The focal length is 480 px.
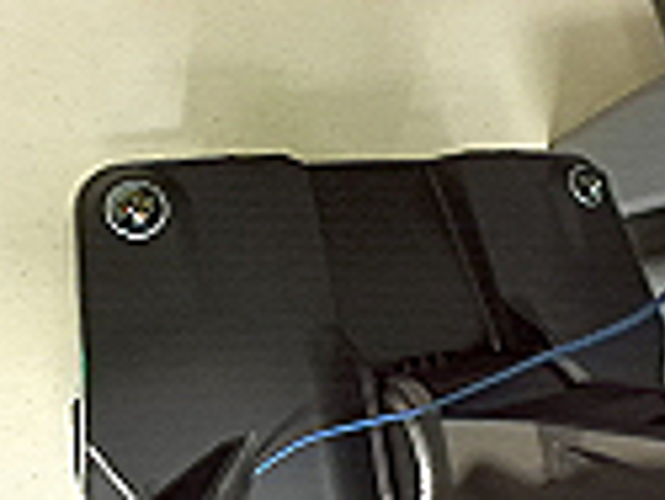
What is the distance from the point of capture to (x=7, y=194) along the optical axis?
668 mm

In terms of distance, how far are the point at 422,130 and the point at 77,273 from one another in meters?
0.700

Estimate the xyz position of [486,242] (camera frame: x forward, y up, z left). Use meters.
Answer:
(0.544, 0.009, -0.173)

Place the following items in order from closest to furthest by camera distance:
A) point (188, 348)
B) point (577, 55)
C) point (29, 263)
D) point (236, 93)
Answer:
point (188, 348) < point (29, 263) < point (236, 93) < point (577, 55)

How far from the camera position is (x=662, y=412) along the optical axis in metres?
0.254

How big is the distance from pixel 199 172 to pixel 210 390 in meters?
0.206

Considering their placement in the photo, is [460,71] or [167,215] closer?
[167,215]

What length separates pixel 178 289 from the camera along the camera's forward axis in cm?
42.9

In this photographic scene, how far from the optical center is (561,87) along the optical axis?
3.554 feet

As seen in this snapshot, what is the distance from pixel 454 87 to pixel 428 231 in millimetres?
533

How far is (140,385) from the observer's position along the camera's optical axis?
0.400m

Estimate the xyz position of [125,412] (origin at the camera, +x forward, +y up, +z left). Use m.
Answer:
(0.391, -0.133, 0.170)

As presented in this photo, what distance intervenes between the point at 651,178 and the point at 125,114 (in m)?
0.888

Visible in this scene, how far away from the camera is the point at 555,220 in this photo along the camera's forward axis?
591 mm

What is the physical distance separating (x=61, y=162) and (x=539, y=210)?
66.4 cm

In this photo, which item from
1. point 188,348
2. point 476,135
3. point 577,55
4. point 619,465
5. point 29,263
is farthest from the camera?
point 577,55

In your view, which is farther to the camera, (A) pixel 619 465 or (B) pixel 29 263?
(B) pixel 29 263

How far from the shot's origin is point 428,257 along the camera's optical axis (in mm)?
551

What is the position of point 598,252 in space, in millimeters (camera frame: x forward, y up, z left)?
(598, -3, -326)

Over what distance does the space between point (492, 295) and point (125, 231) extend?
38.2 cm

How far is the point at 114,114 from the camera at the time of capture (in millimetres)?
741

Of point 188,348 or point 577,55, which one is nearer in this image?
point 188,348

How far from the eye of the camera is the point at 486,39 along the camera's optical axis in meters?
1.040
